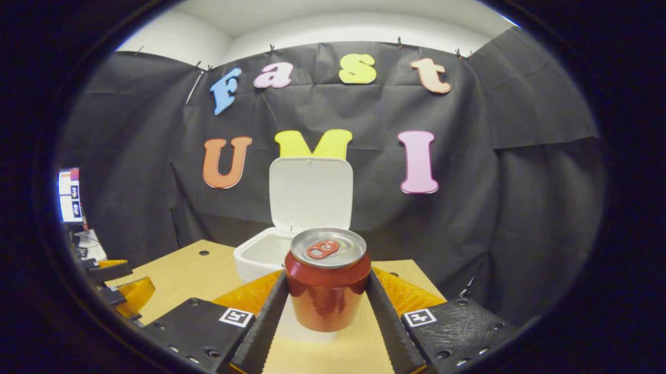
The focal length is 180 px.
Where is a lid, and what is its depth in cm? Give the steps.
Location: (312, 180)
Endpoints: (269, 195), (352, 195)
Size in pixels = 352 - 269 = 83 px
True size: about 19.8 cm
Depth = focal length * true size / size in pixels = 180 * 19.8 / 83 = 42.9 cm
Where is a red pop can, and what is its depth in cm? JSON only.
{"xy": [326, 259], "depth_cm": 10.8}
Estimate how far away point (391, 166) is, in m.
0.738
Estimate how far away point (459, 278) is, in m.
0.689
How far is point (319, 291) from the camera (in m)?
0.099
